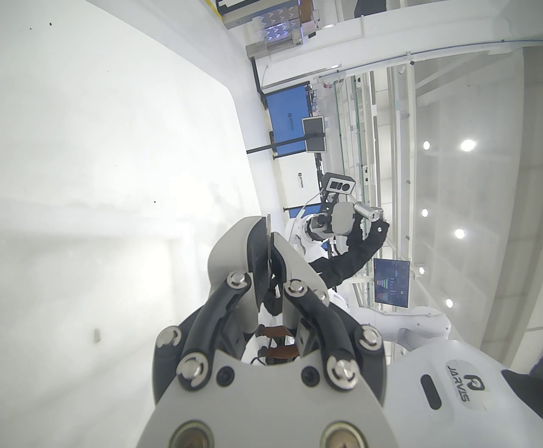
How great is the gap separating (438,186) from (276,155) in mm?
3319

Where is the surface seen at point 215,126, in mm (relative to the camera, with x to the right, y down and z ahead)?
(-130, -269, 509)

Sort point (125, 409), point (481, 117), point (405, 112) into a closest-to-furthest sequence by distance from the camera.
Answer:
1. point (125, 409)
2. point (481, 117)
3. point (405, 112)

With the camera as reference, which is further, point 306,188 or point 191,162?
point 306,188

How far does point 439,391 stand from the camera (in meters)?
0.344

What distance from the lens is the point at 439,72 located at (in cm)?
339.6

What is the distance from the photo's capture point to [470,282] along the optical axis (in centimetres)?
356.1

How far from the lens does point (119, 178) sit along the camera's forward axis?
0.761 ft

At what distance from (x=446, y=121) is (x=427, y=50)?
4.280 feet

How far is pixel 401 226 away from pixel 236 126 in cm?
519.8

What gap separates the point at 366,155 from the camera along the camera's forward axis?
4.590 m

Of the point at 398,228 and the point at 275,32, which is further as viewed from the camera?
the point at 398,228

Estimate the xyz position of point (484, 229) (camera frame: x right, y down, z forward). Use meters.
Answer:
(3.689, -0.046, 3.174)

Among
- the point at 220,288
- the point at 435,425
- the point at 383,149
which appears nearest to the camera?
the point at 220,288

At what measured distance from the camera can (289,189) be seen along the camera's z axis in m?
4.303

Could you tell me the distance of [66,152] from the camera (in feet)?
0.587

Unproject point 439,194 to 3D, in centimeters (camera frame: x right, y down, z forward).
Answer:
(347.1, -76.2, 392.0)

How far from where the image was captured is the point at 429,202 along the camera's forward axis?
418.0 centimetres

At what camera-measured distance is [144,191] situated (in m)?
0.265

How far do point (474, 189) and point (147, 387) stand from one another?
4.869 metres

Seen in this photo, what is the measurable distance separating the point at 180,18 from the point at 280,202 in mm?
3200

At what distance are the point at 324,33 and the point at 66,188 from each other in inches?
180.22

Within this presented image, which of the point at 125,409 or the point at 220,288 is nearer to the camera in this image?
the point at 220,288
